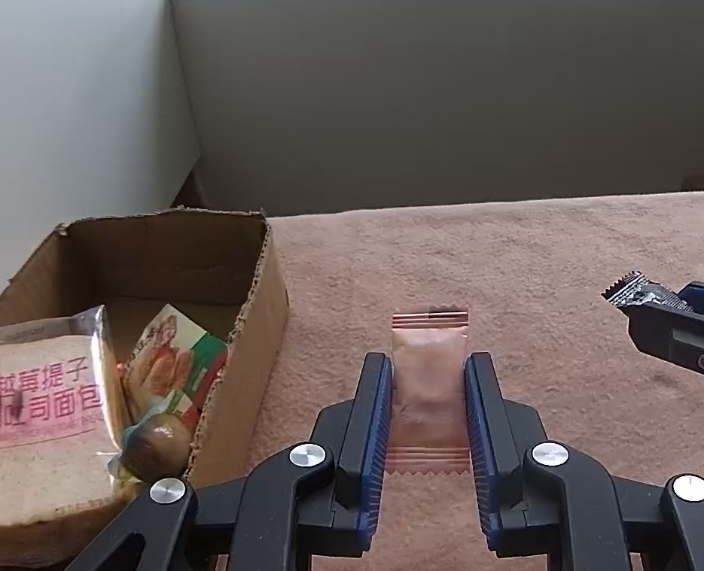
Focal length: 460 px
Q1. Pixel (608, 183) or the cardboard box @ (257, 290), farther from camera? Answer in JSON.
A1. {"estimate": "pixel (608, 183)"}

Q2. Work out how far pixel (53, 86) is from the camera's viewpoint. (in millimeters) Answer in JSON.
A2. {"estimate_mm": 360}

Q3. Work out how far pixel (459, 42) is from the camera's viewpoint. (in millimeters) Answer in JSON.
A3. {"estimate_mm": 634}

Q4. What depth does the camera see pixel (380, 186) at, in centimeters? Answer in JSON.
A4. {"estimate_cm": 80.8}

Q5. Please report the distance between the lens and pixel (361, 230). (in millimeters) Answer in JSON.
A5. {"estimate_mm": 329}

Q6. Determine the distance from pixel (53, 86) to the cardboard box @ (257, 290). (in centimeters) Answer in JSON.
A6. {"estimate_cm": 35.7}

